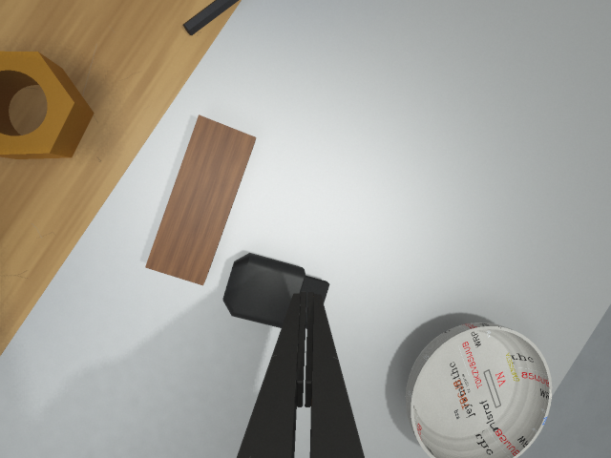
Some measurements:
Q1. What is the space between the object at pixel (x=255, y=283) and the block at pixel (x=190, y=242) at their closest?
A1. 0.009 meters

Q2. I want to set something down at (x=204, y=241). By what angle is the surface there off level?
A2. 0 deg

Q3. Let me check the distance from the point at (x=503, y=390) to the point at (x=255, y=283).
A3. 0.151 meters

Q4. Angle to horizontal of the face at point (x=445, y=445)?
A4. 54 deg

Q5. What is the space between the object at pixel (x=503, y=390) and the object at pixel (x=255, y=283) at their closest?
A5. 0.053 meters

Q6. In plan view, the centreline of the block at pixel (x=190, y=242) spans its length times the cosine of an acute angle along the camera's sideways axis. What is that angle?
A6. 70 deg

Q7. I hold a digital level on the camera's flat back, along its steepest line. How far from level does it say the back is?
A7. 10 deg

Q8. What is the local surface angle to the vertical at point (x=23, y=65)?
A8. 90 deg

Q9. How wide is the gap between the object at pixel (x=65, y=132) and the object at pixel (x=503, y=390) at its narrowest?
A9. 0.187 meters

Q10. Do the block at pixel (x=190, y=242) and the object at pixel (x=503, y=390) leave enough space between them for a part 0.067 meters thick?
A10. yes

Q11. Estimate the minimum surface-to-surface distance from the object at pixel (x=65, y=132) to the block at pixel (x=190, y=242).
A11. 0.044 meters

